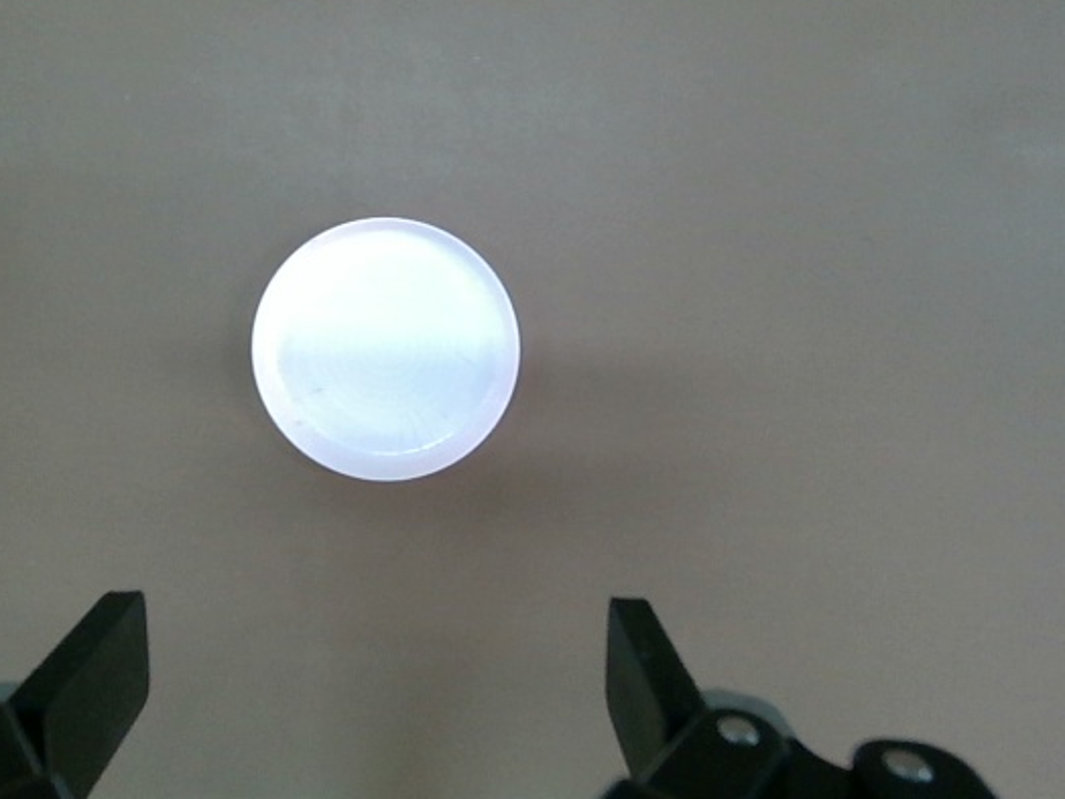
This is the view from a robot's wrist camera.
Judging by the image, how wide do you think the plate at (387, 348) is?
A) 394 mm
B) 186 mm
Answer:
B)
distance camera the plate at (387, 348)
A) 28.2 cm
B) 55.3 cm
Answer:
B)
